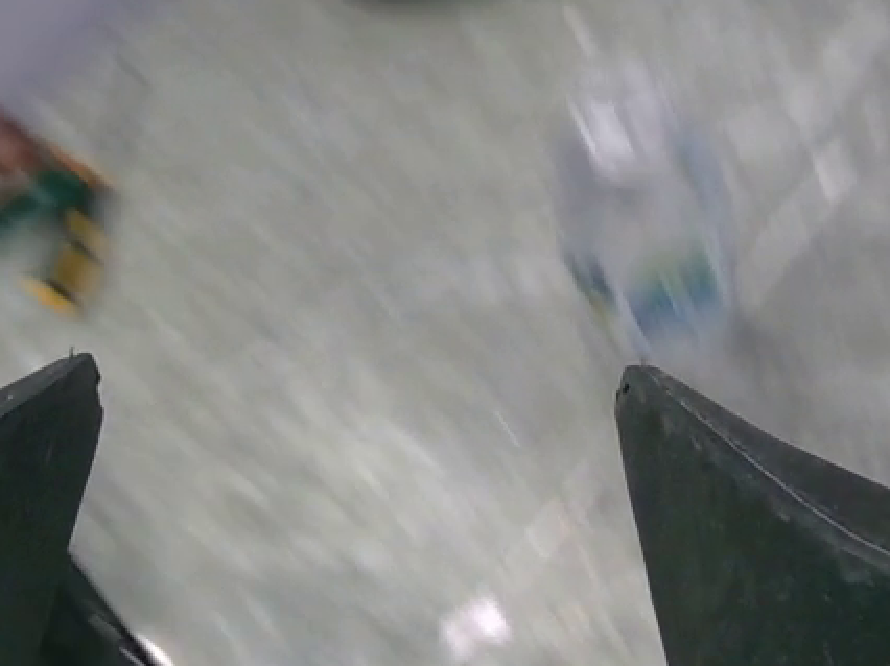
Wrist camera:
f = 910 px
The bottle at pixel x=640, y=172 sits 19.2 centimeters from the gripper's fingertips.
